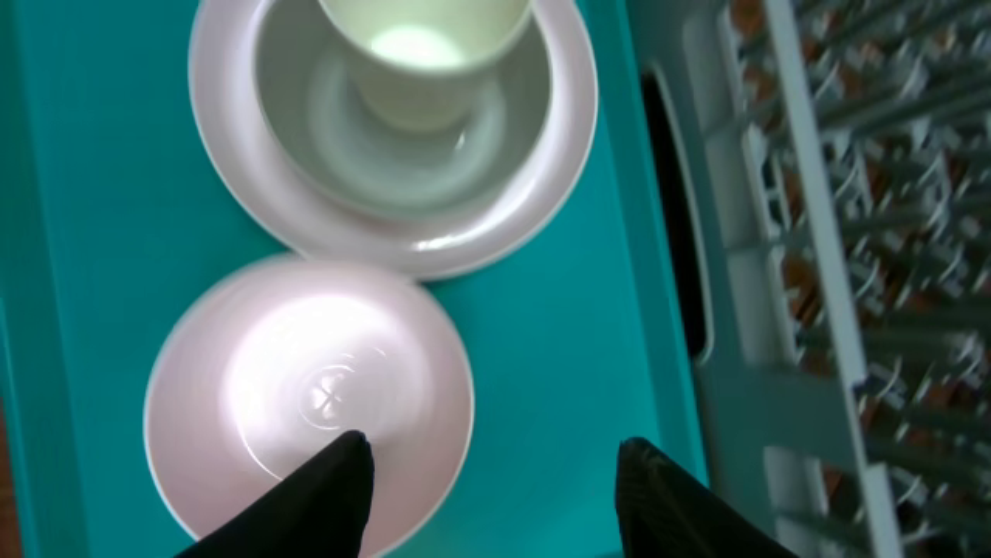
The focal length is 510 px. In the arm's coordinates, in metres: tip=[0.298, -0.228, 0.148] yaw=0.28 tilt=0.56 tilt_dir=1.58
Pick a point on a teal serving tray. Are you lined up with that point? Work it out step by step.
Teal serving tray: at (129, 231)
Where the gripper would land: (448, 384)
Offset right in the image ≈ -0.144 m
Offset up in the image ≈ 0.064 m
Image right, in the arm's axes = (cos(yaw), sin(yaw)) = (cos(0.28), sin(0.28)) = (0.961, 0.276)
Image up, in the arm's axes = (-sin(yaw), cos(yaw)) = (-0.276, 0.961)
Move = offset right · image right + offset up · image up = -0.144 · (0.961, 0.276) + 0.064 · (-0.276, 0.961) = (-0.156, 0.022) m
Target = tip + move = (0.298, -0.228) + (-0.156, 0.022) = (0.142, -0.206) m
Length of the move = √((-0.156)² + 0.022²) = 0.158 m
Lined up (within 0.02 m)? 0.158 ≥ 0.02, so no
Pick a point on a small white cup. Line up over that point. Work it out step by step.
Small white cup: at (428, 47)
Where the gripper would land: (448, 384)
Offset right in the image ≈ -0.010 m
Offset up in the image ≈ 0.159 m
Image right, in the arm's axes = (cos(yaw), sin(yaw)) = (cos(0.28), sin(0.28)) = (0.961, 0.276)
Image up, in the arm's axes = (-sin(yaw), cos(yaw)) = (-0.276, 0.961)
Move = offset right · image right + offset up · image up = -0.010 · (0.961, 0.276) + 0.159 · (-0.276, 0.961) = (-0.053, 0.150) m
Target = tip + move = (0.298, -0.228) + (-0.053, 0.150) = (0.245, -0.078) m
Length of the move = √((-0.053)² + 0.150²) = 0.159 m
Lined up before the move (within 0.02 m)? 0.159 ≥ 0.02, so no
